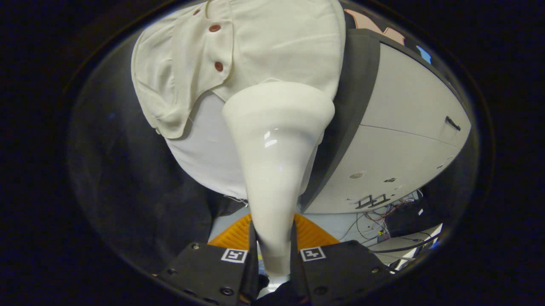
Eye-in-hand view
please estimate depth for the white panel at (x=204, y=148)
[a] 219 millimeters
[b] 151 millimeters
a
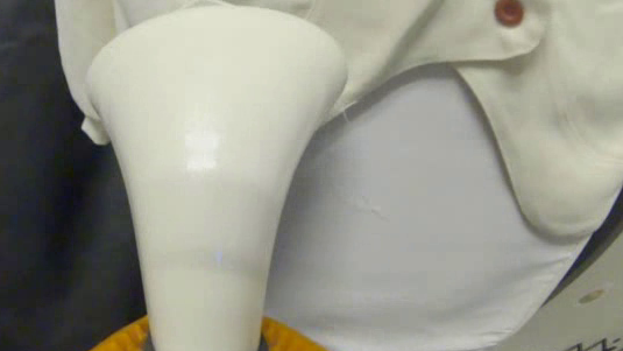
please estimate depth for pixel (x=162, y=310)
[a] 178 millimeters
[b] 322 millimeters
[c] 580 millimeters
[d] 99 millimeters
d
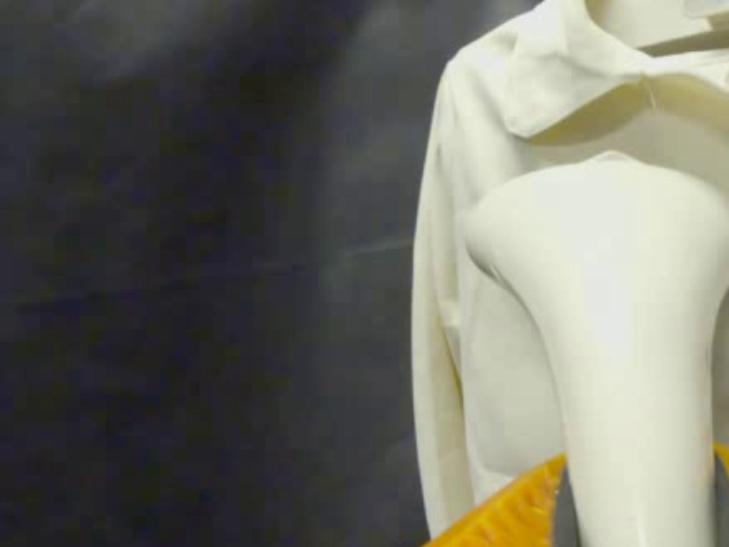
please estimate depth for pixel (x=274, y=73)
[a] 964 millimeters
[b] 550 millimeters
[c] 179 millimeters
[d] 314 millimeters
b
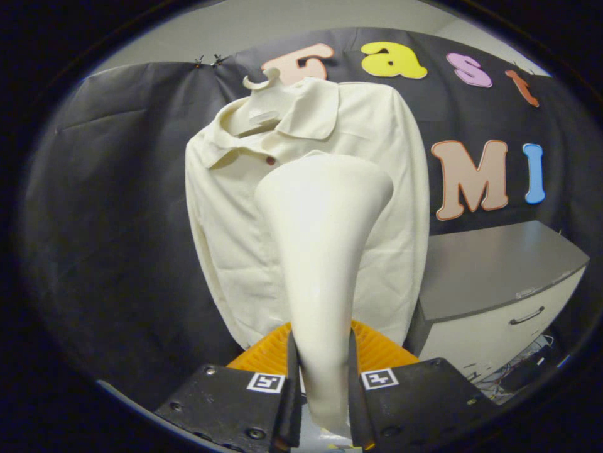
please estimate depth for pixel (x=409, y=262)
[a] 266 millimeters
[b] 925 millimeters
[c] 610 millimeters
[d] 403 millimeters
a
